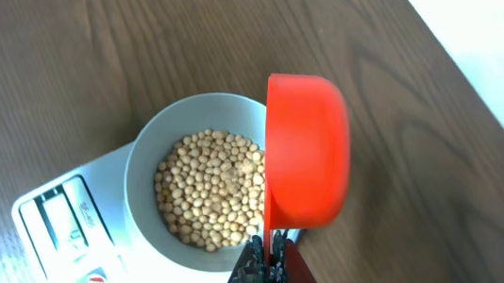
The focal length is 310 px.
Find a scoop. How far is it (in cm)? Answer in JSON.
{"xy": [306, 121], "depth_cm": 9.1}
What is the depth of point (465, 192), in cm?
31.3
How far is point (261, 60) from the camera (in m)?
0.320
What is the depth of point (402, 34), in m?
0.354
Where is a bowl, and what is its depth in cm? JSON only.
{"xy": [218, 111], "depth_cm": 22.7}
